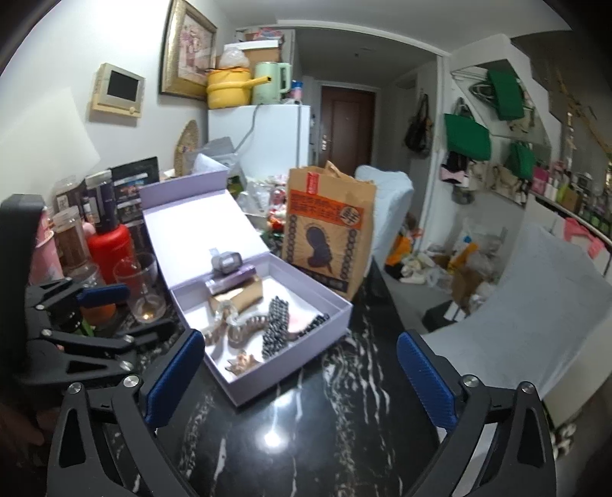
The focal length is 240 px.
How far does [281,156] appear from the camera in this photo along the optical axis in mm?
1063

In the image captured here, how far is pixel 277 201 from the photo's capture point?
2.621 feet

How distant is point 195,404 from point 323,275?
312 mm

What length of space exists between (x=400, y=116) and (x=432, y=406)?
3.223 metres

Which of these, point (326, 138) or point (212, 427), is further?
point (326, 138)

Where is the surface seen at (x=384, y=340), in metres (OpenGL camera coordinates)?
(0.142, -0.135, -0.366)

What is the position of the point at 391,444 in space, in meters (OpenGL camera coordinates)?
(0.111, -0.224, -0.207)

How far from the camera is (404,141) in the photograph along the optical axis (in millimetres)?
1937

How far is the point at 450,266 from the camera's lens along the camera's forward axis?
1.809m

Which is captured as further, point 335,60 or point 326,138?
point 326,138

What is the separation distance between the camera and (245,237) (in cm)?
49.1

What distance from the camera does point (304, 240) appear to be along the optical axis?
1.430ft

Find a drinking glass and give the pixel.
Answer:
(142, 291)

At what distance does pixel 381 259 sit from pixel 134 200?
0.724 metres

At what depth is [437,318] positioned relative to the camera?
1.239 metres

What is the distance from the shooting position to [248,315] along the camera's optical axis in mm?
351

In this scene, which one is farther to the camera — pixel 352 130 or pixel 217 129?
pixel 352 130

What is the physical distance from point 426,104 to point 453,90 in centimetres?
40.7
